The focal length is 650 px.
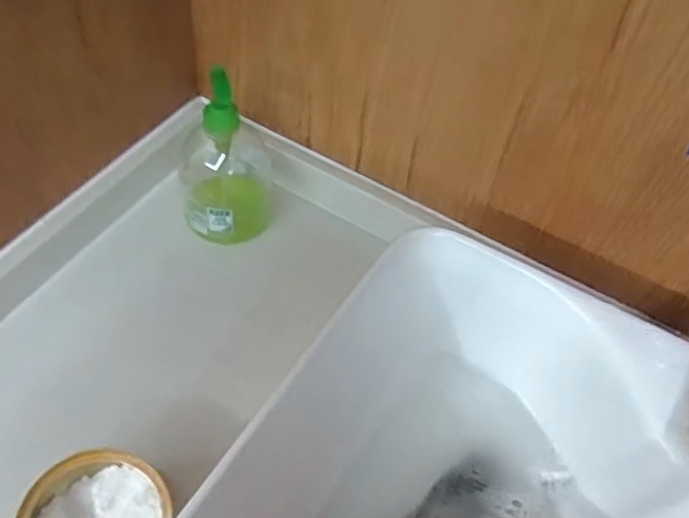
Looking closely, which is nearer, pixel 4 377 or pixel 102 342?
pixel 4 377

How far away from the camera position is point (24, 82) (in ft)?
1.56

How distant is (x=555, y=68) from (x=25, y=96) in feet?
1.25

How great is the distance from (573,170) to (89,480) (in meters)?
0.42

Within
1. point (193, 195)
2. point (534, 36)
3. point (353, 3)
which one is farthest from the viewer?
point (193, 195)

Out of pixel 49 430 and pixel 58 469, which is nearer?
pixel 58 469

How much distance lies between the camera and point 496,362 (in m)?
0.47

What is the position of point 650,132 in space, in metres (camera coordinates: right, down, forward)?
(0.202, -0.083, 0.453)

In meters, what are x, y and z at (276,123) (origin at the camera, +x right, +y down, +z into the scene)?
(-0.067, -0.131, 0.643)

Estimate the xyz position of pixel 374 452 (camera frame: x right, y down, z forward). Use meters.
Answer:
(0.020, 0.133, 0.439)

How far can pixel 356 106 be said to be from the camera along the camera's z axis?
1.892ft

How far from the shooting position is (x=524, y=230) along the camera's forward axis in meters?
0.56

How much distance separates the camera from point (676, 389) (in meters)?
0.40

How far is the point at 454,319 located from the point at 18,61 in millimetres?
366

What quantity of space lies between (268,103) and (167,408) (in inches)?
11.96

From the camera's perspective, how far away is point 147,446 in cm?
46.9

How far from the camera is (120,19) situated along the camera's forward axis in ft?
1.72

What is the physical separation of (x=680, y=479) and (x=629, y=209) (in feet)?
0.67

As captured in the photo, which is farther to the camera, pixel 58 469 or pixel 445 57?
pixel 445 57

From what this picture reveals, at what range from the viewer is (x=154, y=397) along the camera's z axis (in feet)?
1.68

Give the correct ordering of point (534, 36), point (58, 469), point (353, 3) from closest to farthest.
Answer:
1. point (58, 469)
2. point (534, 36)
3. point (353, 3)

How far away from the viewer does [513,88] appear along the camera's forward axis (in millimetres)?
487

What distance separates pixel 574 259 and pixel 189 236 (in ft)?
1.13
